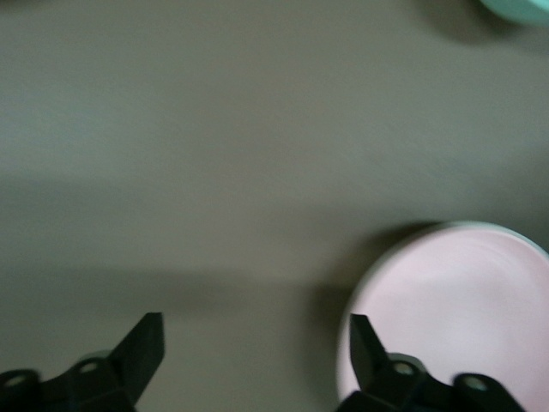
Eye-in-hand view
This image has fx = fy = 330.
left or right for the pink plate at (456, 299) right
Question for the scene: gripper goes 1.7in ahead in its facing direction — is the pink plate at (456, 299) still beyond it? yes
